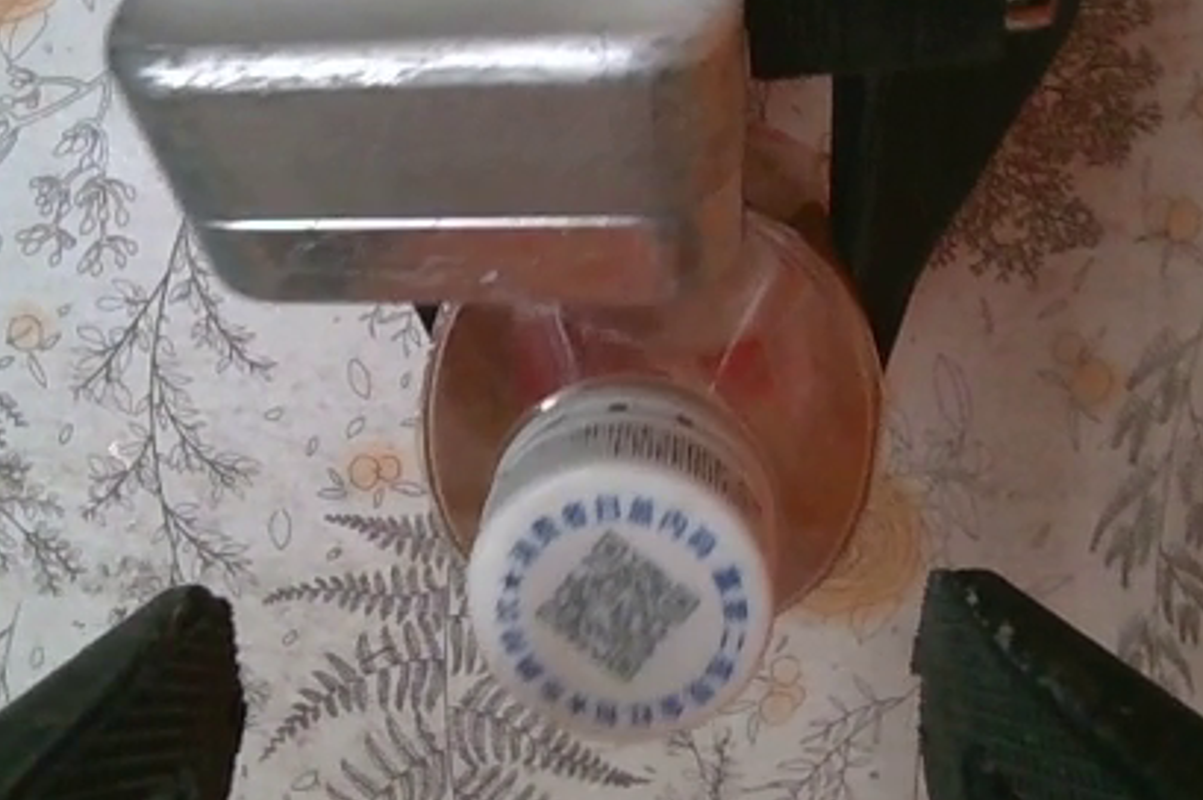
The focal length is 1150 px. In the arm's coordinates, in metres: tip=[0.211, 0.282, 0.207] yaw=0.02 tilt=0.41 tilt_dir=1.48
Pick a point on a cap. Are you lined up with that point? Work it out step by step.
Cap: at (627, 595)
Going straight down, the gripper lands at: (573, 595)
Error right in the picture ≈ 0.005 m
Error up in the picture ≈ 0.000 m
Picture right, in the arm's axes = (cos(yaw), sin(yaw)) = (cos(0.02), sin(0.02)) = (1.000, 0.020)
Picture up, in the arm's axes = (-sin(yaw), cos(yaw)) = (-0.020, 1.000)
Move = error right * picture right + error up * picture up = 0.005 * (1.000, 0.020) + 0.000 * (-0.020, 1.000) = (0.005, 0.000) m
Goal = tip + move = (0.211, 0.282) + (0.005, 0.000) = (0.216, 0.282) m
Distance to move = sqrt(0.005^2 + 0.000^2) = 0.005 m
Lined up (within 0.02 m)? 0.005 < 0.02, so yes
